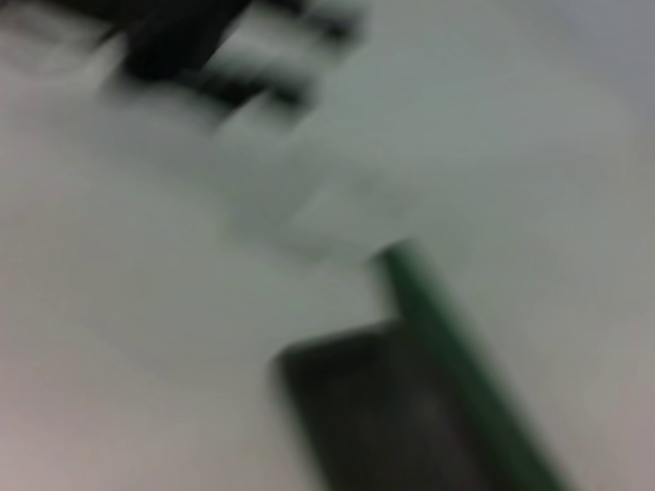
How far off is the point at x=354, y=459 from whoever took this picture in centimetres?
35.6 cm
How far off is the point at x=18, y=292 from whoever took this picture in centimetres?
41.6 cm
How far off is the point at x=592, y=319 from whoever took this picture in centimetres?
44.2 cm
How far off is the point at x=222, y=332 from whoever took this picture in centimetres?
40.9 cm
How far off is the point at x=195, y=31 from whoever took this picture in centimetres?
35.5 cm
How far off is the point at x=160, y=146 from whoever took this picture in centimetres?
51.5 cm
